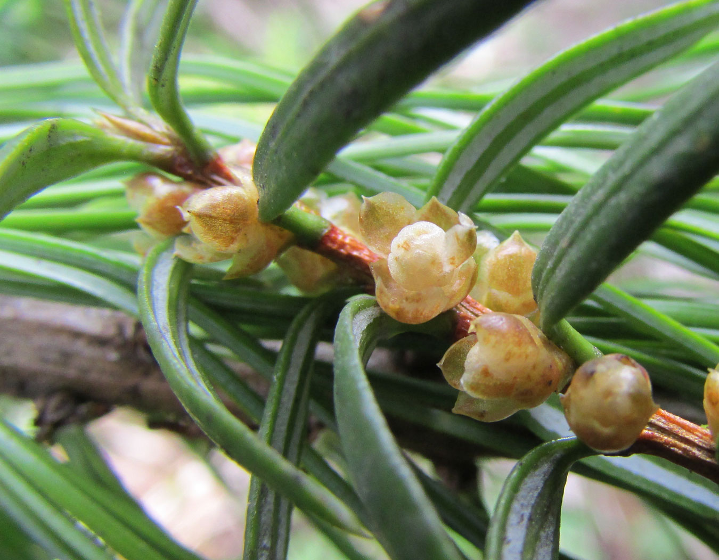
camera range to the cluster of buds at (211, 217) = 3.7 cm
